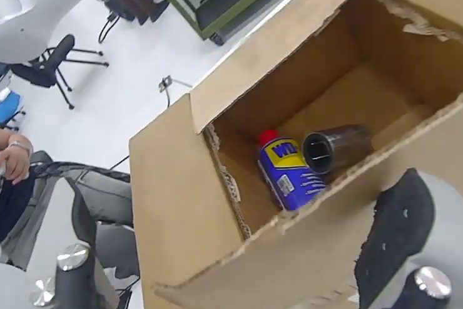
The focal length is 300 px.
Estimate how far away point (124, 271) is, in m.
0.904
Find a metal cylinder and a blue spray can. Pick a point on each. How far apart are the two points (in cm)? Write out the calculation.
Metal cylinder: pixel (334, 146), depth ≈ 33.8 cm
Blue spray can: pixel (292, 178), depth ≈ 36.3 cm
Gap in the image plane ≈ 5.8 cm
Depth gap = 36.3 - 33.8 = 2.5 cm
Total distance = √(gap in the image plane² + depth gap²) = √(5.8² + 2.5²) = 6.3 cm
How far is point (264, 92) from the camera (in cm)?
43.0
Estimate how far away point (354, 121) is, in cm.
41.7
